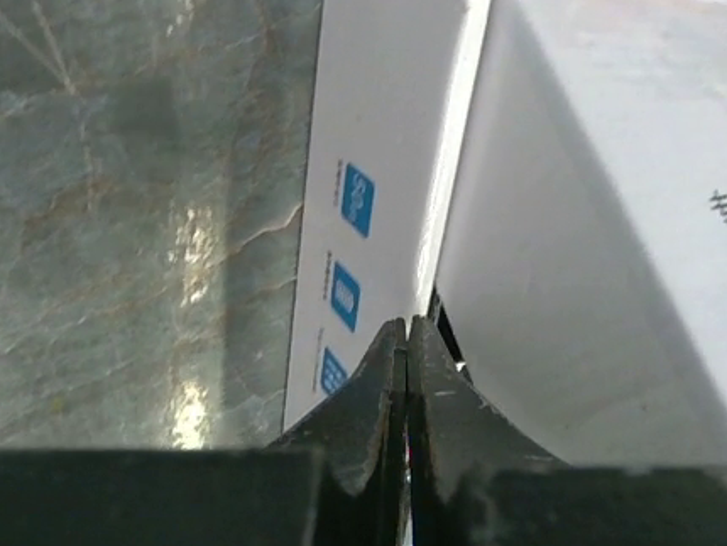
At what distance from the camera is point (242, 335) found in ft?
0.700

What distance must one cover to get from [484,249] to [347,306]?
5.6 centimetres

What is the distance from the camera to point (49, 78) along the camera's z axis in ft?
0.491

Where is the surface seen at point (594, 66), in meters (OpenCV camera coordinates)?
(0.045, -0.040, 0.124)

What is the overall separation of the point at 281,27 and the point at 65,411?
4.80 inches

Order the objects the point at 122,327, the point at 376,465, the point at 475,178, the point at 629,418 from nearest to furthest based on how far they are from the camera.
the point at 376,465
the point at 629,418
the point at 475,178
the point at 122,327

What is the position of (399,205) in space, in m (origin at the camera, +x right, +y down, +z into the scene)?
(0.009, -0.016, 0.153)

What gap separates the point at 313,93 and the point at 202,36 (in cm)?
3.5

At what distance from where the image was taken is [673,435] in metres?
0.105

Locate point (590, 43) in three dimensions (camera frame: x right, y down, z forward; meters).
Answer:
(0.045, -0.046, 0.127)

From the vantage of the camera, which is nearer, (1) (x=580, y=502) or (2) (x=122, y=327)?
(1) (x=580, y=502)

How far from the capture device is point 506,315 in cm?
13.7

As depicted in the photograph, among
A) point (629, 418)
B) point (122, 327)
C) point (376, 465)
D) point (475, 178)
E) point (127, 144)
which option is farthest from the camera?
point (122, 327)

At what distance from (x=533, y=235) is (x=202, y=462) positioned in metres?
0.102

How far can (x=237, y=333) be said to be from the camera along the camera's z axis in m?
0.212

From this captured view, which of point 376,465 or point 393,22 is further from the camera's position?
point 393,22

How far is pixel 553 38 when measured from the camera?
122 millimetres

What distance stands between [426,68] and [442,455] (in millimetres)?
86

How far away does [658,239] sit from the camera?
10.9cm

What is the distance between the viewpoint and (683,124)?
5.05 inches

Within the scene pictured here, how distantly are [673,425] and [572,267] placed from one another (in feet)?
0.105

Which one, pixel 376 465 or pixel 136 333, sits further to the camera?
pixel 136 333

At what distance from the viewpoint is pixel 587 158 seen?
0.373 feet
